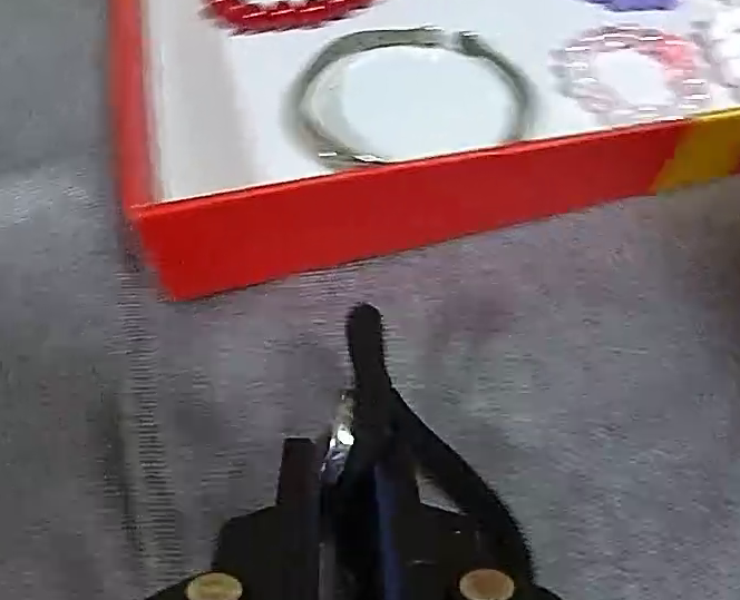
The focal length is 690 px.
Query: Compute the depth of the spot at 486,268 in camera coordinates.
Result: about 0.157 meters
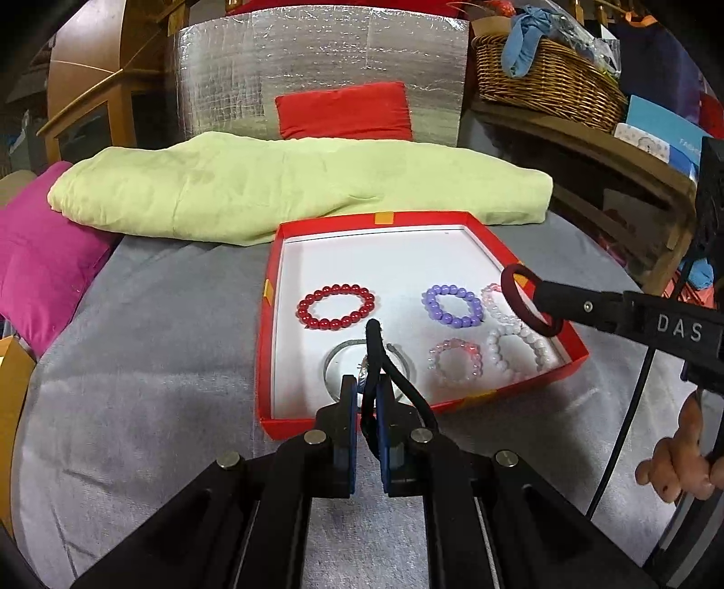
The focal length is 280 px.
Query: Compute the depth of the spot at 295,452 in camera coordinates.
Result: about 0.073 meters
